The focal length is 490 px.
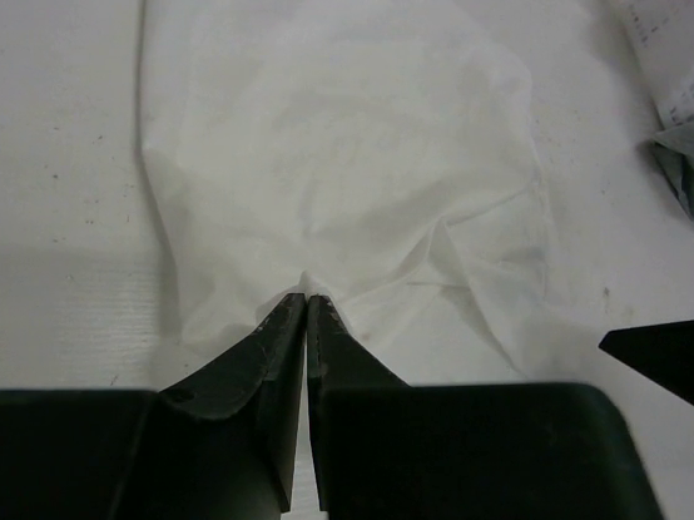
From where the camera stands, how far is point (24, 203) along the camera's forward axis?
0.630 ft

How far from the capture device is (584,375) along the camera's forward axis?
359 mm

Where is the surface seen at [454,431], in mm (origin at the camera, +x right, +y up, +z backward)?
(7, -11, -33)

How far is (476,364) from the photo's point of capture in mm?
303

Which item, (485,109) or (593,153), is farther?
(593,153)

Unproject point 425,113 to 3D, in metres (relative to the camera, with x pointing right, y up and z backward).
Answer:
(0.057, 0.107, -0.357)

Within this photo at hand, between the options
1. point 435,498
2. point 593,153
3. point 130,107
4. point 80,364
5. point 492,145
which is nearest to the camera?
point 435,498

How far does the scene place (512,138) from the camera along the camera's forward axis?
0.409m

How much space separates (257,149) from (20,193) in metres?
0.117

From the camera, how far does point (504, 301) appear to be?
0.335 metres

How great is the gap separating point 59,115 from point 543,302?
32.3cm

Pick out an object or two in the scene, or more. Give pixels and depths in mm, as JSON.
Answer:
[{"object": "hem", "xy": [229, 308], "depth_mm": 229}]

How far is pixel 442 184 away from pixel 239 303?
0.174m

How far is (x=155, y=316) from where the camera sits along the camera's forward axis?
0.679 feet

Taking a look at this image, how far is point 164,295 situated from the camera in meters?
0.212

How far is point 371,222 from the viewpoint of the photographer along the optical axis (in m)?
0.292

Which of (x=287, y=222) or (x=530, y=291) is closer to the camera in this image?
(x=287, y=222)

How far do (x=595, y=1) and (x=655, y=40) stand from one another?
0.088 m
